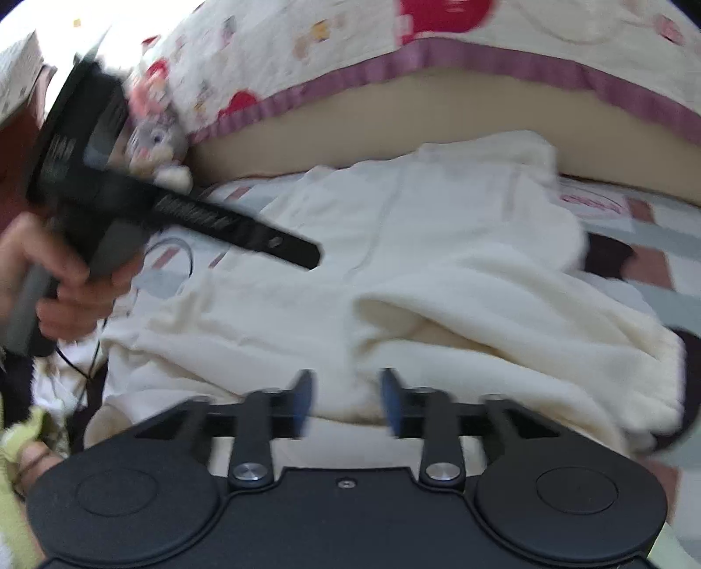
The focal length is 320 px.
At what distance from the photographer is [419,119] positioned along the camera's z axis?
492 mm

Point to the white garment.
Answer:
[438, 272]

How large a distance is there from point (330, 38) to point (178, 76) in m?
0.563

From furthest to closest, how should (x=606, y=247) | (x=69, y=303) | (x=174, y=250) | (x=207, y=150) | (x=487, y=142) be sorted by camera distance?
(x=207, y=150) → (x=174, y=250) → (x=487, y=142) → (x=606, y=247) → (x=69, y=303)

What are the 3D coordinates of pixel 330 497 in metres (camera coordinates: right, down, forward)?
(-0.003, 0.035, 0.051)

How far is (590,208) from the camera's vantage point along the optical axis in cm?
33.7

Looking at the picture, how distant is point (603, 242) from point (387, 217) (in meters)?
0.286

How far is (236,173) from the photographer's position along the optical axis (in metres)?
0.867

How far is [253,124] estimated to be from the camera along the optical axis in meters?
0.693

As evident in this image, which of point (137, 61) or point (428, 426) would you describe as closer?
point (428, 426)

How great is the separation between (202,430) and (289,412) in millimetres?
26

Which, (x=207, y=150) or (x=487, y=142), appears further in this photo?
(x=207, y=150)

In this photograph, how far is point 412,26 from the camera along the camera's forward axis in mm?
352

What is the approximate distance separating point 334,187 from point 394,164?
113 millimetres

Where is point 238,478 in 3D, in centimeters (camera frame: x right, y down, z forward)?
(-2.0, 3.3, 5.3)

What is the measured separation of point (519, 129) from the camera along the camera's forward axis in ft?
1.322

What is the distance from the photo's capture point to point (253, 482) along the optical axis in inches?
2.08

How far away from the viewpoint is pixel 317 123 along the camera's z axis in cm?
60.8
